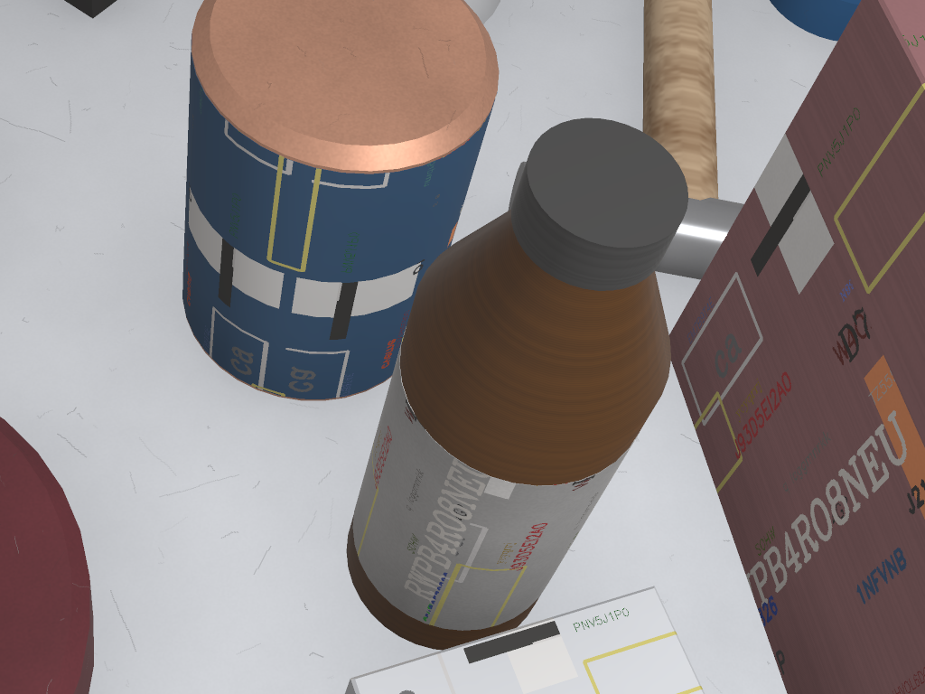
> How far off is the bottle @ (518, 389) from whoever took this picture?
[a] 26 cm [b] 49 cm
[a]
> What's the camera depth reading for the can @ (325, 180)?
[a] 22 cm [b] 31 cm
[b]
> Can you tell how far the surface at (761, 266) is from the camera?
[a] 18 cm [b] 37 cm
[b]
